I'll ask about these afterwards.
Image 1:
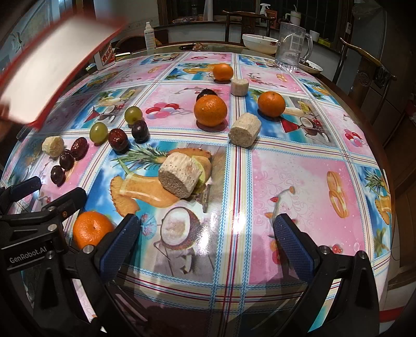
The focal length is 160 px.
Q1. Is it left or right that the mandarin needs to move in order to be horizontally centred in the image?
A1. left

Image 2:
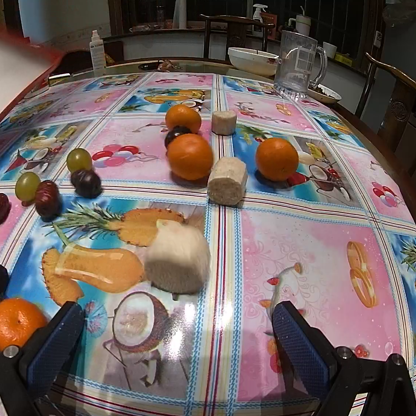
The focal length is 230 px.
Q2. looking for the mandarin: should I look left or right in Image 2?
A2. left

